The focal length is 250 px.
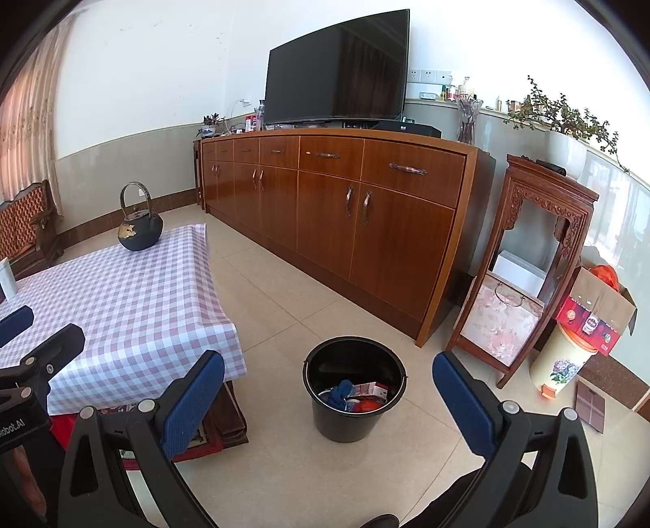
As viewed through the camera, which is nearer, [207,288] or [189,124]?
[207,288]

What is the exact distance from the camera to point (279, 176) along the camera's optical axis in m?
1.228

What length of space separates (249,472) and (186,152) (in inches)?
116.54

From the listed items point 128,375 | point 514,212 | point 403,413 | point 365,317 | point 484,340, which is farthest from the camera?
point 365,317

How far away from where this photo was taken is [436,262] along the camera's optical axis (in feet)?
2.582

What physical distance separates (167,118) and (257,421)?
9.640 feet

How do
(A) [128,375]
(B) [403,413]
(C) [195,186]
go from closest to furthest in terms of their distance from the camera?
(A) [128,375] → (B) [403,413] → (C) [195,186]

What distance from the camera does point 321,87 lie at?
3.727ft

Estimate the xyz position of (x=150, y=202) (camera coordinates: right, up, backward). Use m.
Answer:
(-0.469, 0.206, -0.515)

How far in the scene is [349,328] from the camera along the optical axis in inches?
40.33

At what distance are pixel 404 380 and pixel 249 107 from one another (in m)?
2.500

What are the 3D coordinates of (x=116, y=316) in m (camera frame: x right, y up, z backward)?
(-0.389, -0.067, -0.334)

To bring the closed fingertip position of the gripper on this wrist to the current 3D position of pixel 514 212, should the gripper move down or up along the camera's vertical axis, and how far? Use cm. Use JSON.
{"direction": "up", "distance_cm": 23.4}

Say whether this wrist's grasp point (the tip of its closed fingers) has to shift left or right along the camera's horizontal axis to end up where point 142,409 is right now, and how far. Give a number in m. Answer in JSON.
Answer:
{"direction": "left", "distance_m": 0.063}

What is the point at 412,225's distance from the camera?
2.650 ft

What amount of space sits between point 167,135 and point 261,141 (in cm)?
172.7

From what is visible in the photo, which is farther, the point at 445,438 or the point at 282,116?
the point at 282,116

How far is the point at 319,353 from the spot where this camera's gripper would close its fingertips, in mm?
503

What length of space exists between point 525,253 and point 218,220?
2.292 m

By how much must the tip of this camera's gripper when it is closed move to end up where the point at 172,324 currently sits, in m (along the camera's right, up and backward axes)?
(-0.249, -0.034, -0.208)

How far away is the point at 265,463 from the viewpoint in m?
0.530

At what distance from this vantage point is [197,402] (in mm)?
78

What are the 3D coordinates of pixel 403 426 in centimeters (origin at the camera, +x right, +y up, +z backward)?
(23.3, -45.1, -65.0)

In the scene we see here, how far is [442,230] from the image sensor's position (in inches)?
28.88

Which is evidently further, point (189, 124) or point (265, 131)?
point (189, 124)

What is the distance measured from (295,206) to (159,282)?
2.936ft

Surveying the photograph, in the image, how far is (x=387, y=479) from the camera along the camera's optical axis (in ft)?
1.646
